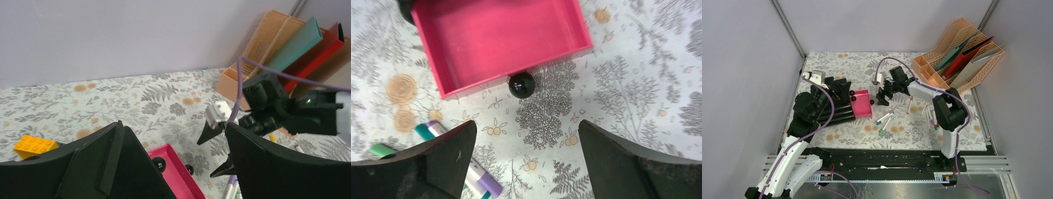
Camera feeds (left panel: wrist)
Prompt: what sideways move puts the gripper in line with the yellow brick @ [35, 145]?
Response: The sideways correction needed to align the end effector with the yellow brick @ [35, 145] is 27.6cm to the left.

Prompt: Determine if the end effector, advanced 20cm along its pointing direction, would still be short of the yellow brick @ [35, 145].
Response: No

